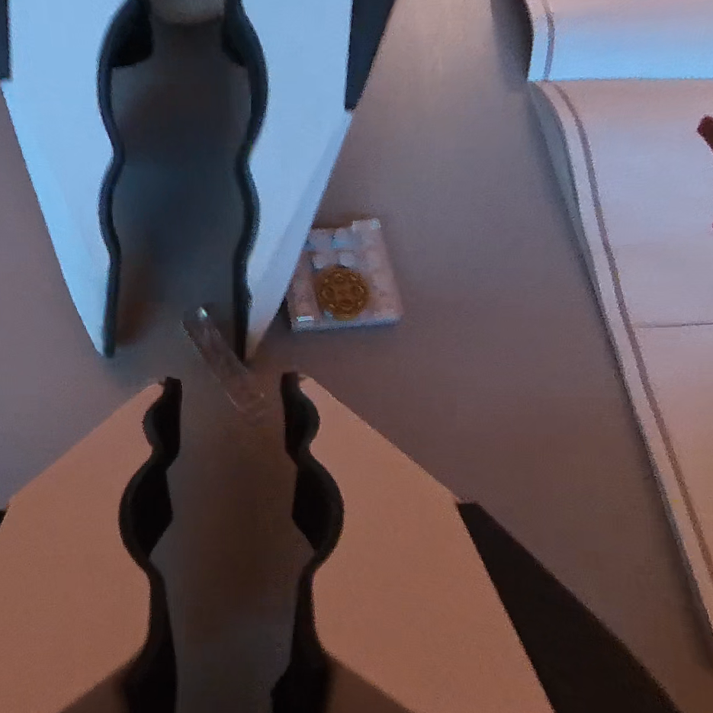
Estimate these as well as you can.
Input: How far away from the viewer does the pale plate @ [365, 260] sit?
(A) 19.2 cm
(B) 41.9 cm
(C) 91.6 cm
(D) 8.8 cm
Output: A
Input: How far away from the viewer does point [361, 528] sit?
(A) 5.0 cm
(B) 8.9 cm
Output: B
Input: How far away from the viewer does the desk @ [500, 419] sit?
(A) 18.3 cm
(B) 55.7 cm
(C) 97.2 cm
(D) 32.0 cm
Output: A
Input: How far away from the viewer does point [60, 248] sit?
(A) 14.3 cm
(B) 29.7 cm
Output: A
